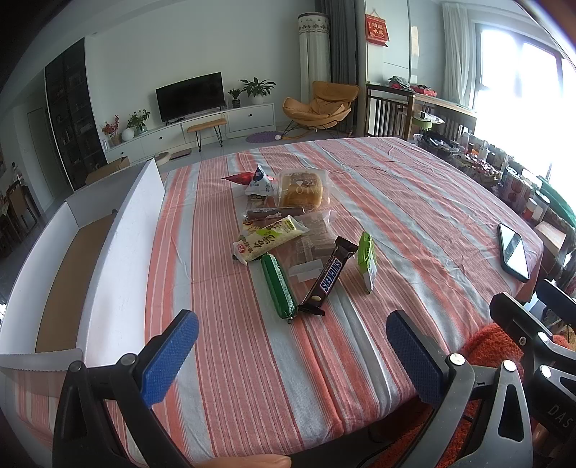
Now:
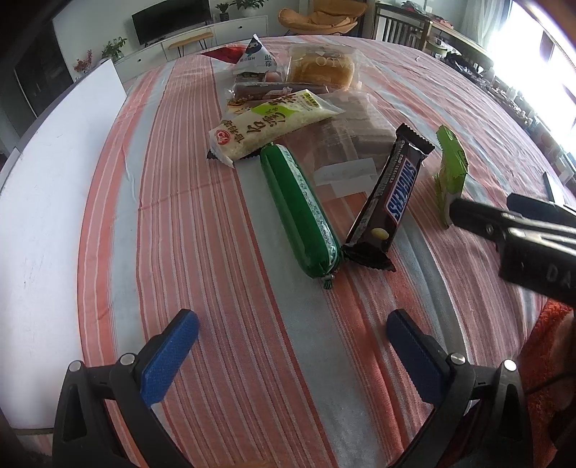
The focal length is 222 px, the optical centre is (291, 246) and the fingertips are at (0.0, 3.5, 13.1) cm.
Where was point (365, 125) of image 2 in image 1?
[321, 238]
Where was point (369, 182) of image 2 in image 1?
[318, 272]
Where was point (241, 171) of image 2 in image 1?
[251, 267]
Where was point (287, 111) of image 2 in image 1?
[275, 234]
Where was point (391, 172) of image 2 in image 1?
[326, 267]
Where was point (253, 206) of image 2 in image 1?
[257, 286]
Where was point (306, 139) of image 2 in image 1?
[287, 249]
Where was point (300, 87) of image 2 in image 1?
[286, 211]
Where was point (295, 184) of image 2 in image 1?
[276, 276]
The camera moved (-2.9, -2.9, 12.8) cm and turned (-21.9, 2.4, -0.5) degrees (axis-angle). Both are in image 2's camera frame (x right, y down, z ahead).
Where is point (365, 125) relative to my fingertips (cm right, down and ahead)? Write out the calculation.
Match in image 1: (321, 238)
Lens distortion: too large to triangulate
Depth ≈ 14.5 cm
Right of the camera ≈ 5.7 cm
Down from the camera ≈ -9.3 cm
From the fingertips = (right, down, depth) - fingertips = (5.7, -9.3, 14.5) - (0.0, 3.5, 13.1) = (5.7, -12.8, 1.4) cm
Between the fingers? no
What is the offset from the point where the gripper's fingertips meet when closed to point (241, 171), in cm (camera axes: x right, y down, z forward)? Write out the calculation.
Match in image 1: (251, 267)
Lens distortion: small
Corrected for the turn = (251, 267) rotated by (21.9, -2.4, 0.5) degrees = (240, 180)
Disparity in y = 180 - 171 = 9 px, too small to triangulate
Depth ≈ 15.0 cm
Right of the camera ≈ -3.5 cm
Down from the camera ≈ -5.4 cm
From the fingertips = (right, down, depth) - fingertips = (-3.5, -5.4, 15.0) - (0.0, 3.5, 13.1) = (-3.5, -8.9, 1.9) cm
Between the fingers? no
